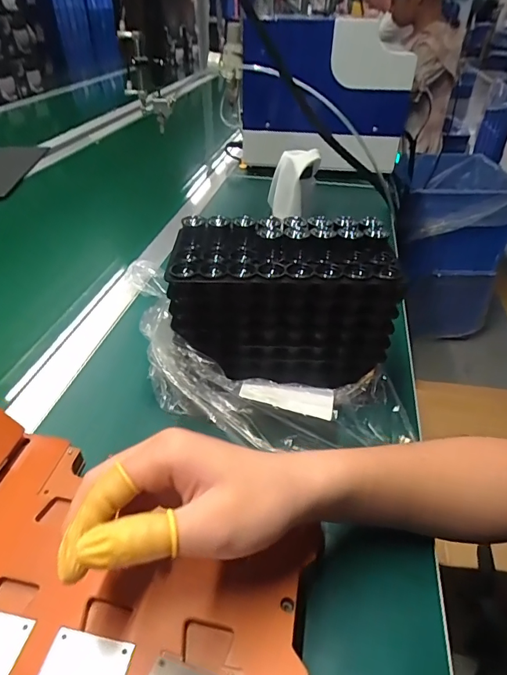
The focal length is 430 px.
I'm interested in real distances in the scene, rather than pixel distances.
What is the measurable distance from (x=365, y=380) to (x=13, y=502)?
0.994 ft

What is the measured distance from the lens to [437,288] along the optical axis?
1499 mm

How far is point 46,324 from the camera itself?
3.814 ft

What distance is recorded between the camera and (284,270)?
1.140ft

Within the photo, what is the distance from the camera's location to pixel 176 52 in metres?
2.355

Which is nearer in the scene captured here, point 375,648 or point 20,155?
point 375,648

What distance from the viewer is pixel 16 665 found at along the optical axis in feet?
0.741

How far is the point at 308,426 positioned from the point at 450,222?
1.189 metres

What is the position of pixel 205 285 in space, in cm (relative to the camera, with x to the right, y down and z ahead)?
(-3.9, -4.2, 34.2)

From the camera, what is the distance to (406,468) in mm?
277

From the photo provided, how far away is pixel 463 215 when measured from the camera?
4.274 feet

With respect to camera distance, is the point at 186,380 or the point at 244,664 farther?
the point at 186,380

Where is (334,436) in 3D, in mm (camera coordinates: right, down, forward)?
(67, 83, 356)

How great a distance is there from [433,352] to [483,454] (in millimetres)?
1415

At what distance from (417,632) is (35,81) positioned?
6.846 feet

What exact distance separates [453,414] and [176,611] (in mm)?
824

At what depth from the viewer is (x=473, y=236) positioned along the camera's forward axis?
1358 mm

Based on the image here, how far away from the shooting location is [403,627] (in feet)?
0.879

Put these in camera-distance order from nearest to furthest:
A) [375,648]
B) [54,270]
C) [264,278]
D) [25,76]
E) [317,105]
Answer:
1. [375,648]
2. [264,278]
3. [317,105]
4. [54,270]
5. [25,76]

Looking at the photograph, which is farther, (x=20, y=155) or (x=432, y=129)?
(x=432, y=129)

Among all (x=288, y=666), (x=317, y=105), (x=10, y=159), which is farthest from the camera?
(x=10, y=159)

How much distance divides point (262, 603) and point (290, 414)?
0.463 feet

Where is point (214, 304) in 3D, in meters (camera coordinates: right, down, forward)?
(-0.033, -0.027, 0.356)
